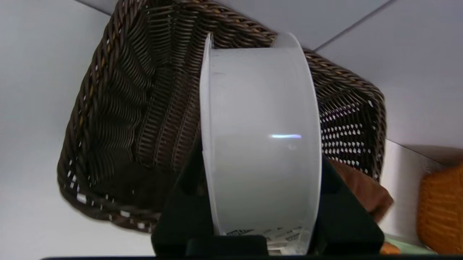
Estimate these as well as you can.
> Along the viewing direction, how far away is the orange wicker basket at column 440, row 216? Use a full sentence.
Looking through the camera, the orange wicker basket at column 440, row 216 is about 37.3 centimetres away.
